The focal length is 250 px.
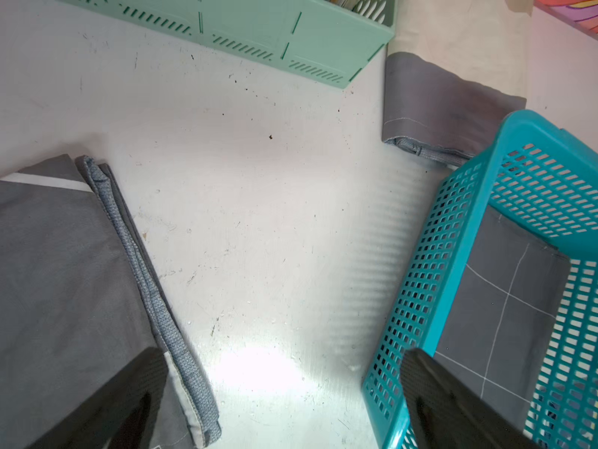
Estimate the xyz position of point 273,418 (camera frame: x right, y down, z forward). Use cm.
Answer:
(-2.9, 19.3, 26.9)

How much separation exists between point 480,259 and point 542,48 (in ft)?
1.141

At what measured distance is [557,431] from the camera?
333 millimetres

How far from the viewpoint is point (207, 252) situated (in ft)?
0.809

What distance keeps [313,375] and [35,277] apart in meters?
0.271

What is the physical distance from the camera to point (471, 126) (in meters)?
0.340

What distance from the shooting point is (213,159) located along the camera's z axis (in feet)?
0.816

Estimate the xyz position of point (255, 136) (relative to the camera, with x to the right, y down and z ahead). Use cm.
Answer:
(-4.7, -8.7, 26.3)

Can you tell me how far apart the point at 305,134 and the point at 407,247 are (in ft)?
0.600

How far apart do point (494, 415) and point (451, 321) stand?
29.8 centimetres

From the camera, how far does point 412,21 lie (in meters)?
0.324

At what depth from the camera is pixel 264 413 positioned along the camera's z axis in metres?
0.266

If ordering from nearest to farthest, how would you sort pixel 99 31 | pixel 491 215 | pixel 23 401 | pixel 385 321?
pixel 23 401 → pixel 99 31 → pixel 385 321 → pixel 491 215

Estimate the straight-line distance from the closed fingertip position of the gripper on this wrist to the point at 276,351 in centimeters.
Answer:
19.2

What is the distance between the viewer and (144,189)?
0.228 meters

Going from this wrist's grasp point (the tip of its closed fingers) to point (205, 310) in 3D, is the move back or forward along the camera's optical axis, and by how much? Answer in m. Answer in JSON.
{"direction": "forward", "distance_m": 0.151}

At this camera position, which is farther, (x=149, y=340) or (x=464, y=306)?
(x=464, y=306)

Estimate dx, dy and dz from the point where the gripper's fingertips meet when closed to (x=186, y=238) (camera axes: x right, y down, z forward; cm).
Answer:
(-10.5, -3.6, 14.5)

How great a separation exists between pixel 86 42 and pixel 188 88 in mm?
92

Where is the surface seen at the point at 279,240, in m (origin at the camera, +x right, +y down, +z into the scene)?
(-0.022, 0.016, 0.272)

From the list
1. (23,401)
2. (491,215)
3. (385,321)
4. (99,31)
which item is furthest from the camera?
(491,215)

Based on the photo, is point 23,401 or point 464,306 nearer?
point 23,401

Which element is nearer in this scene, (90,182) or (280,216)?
(90,182)

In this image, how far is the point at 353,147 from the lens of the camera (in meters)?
0.304

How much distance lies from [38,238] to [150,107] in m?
0.139

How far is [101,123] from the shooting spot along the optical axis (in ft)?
0.710

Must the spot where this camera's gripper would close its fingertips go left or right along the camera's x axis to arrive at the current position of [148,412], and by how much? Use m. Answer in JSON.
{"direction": "left", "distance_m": 0.047}
